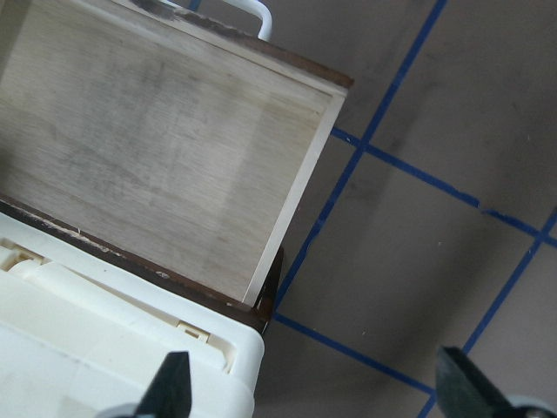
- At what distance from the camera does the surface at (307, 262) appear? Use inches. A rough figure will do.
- The depth is 20 in.
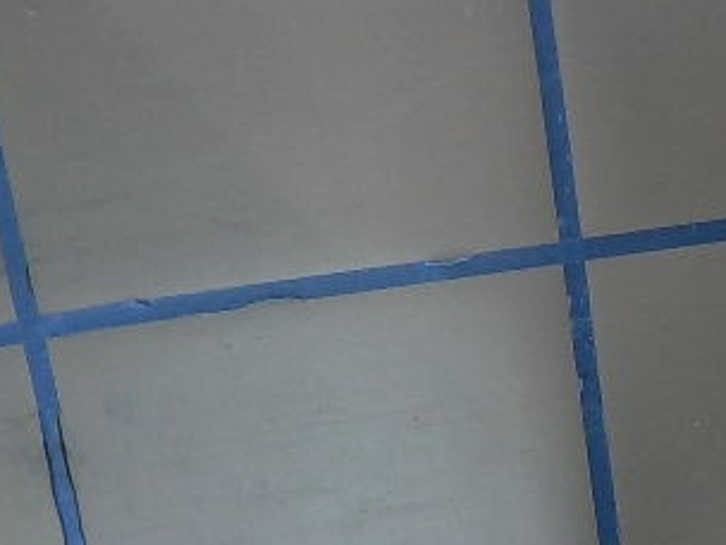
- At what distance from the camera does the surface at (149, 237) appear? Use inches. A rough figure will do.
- The depth is 20 in.
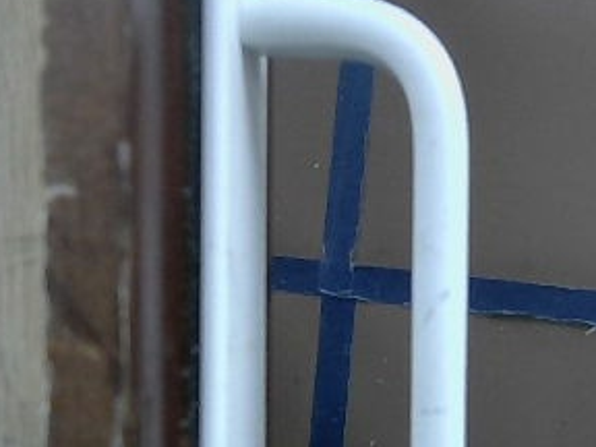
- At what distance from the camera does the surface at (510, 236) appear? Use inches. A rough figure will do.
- The depth is 10 in.
